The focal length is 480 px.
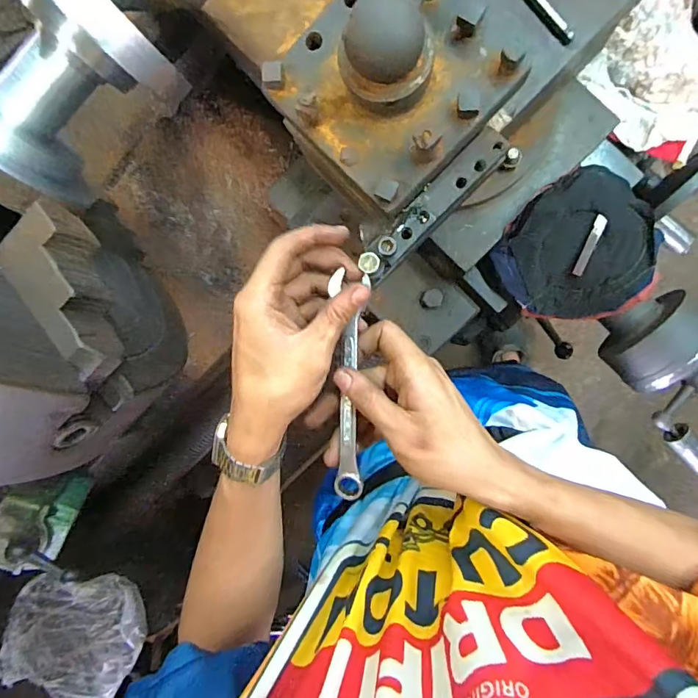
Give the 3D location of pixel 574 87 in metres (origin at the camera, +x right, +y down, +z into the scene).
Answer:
(0.222, -0.258, 0.474)

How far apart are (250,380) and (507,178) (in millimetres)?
339

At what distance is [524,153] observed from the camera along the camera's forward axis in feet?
1.597

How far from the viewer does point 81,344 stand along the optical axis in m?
0.362

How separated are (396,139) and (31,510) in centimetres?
48.6

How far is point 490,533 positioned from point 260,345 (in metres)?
0.190

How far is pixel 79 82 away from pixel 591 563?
544 millimetres

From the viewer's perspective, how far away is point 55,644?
73.8 cm

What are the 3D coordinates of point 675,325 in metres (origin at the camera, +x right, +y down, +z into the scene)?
(0.334, -0.024, 0.492)

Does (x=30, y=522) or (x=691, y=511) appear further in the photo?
(x=691, y=511)

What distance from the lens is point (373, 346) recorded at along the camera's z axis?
13.04 inches

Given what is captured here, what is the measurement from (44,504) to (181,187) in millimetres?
491

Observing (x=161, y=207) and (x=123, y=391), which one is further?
(x=161, y=207)

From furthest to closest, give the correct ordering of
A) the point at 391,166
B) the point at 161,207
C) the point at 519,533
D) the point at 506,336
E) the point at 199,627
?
the point at 506,336, the point at 161,207, the point at 199,627, the point at 391,166, the point at 519,533

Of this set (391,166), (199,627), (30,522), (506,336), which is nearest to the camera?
(391,166)

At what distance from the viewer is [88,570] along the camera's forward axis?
77.3cm

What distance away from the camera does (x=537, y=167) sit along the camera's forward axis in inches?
19.11

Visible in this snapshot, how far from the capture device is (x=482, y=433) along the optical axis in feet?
1.036

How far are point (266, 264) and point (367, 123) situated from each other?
0.135 meters

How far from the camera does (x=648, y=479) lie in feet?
4.309

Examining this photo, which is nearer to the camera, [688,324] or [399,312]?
[688,324]

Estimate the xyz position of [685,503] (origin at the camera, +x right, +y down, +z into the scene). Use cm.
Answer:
(92.3, 42.5, 132.2)

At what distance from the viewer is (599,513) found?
32.6cm
